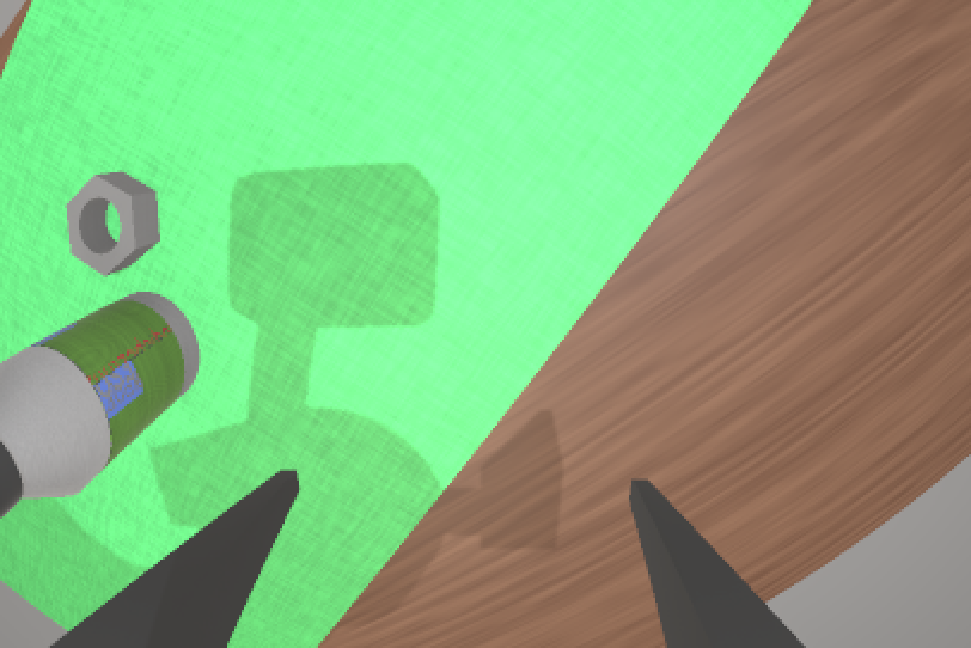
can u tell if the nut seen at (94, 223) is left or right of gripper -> left
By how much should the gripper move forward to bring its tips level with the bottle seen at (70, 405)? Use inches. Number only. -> 0.5
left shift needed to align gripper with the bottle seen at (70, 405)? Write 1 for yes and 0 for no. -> 1
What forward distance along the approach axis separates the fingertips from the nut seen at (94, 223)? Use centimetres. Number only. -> 8.8
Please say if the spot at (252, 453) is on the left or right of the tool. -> left
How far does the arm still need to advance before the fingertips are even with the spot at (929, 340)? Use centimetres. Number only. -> 11.1
